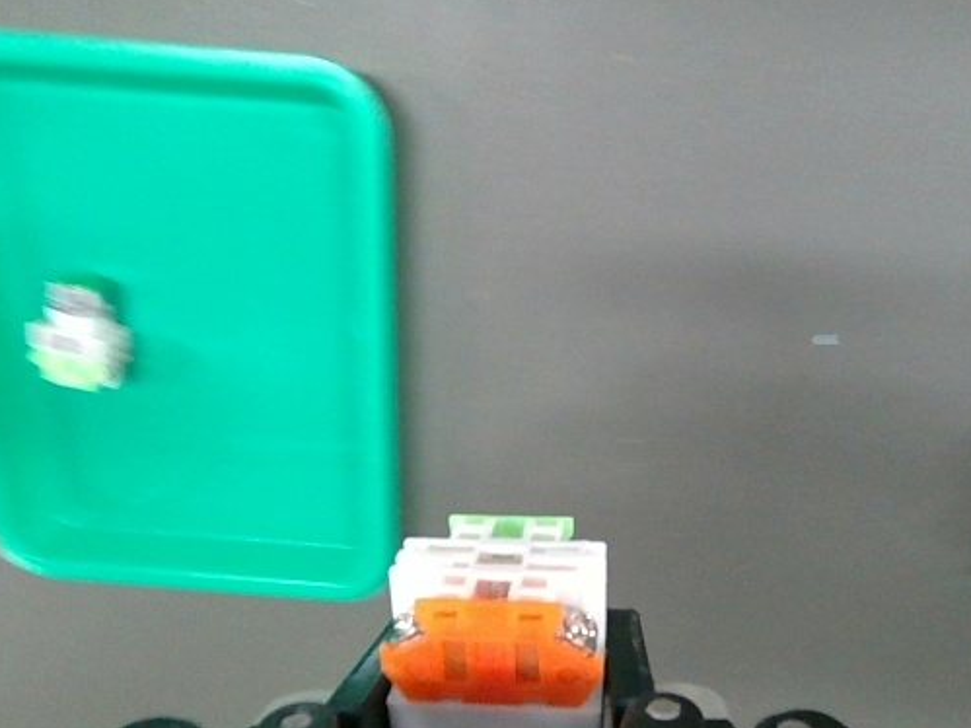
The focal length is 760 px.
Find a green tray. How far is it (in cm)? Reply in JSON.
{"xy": [207, 180], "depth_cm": 42.3}
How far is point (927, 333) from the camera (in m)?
0.446
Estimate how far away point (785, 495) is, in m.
0.492
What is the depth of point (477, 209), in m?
0.427
